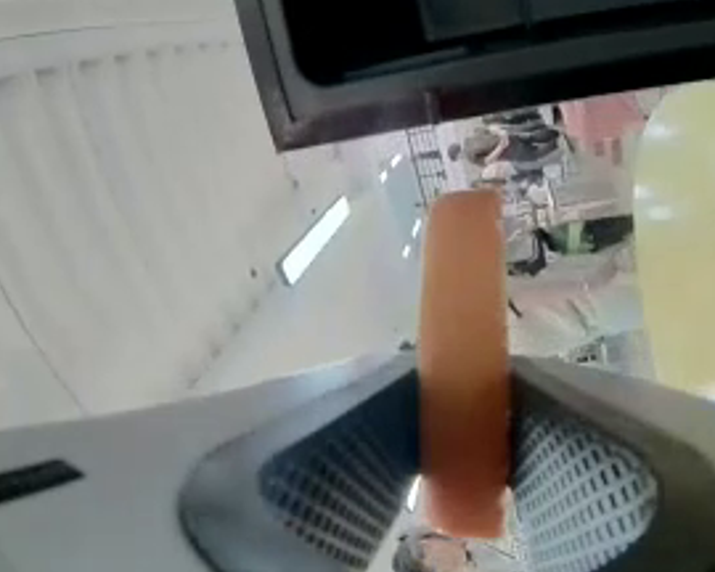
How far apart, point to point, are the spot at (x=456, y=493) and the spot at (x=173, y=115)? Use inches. about 106.6 inches
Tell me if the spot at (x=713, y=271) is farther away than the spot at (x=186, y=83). no
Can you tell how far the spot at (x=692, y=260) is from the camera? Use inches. about 15.1 inches
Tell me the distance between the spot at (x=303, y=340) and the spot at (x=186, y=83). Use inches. about 83.0 inches
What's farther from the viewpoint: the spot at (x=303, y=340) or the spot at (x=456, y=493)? the spot at (x=303, y=340)
